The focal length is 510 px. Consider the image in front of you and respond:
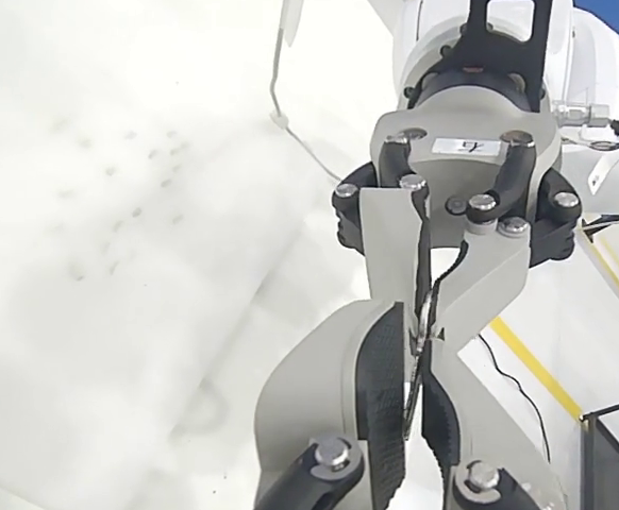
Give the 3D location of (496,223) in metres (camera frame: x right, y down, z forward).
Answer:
(0.059, -0.011, 0.159)

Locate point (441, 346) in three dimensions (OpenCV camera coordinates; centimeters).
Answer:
(3.1, 2.1, 11.8)

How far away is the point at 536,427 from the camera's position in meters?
1.83

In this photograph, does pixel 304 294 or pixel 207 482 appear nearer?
pixel 207 482

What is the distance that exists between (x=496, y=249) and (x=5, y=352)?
7.67 inches

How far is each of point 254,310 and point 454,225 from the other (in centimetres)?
16.2

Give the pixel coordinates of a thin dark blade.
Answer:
[415, 384]

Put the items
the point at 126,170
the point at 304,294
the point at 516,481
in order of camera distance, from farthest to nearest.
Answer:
1. the point at 304,294
2. the point at 126,170
3. the point at 516,481

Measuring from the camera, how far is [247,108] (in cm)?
40.0

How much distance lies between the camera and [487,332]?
1.92 metres

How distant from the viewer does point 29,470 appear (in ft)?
0.67

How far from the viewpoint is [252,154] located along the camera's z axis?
0.38 m

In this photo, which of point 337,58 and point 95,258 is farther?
point 337,58

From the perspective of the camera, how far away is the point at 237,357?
0.29 m

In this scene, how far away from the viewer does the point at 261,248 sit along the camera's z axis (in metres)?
0.34

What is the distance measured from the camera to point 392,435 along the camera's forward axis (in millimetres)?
109

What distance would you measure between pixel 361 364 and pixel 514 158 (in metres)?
0.11

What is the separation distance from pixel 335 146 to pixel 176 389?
269mm
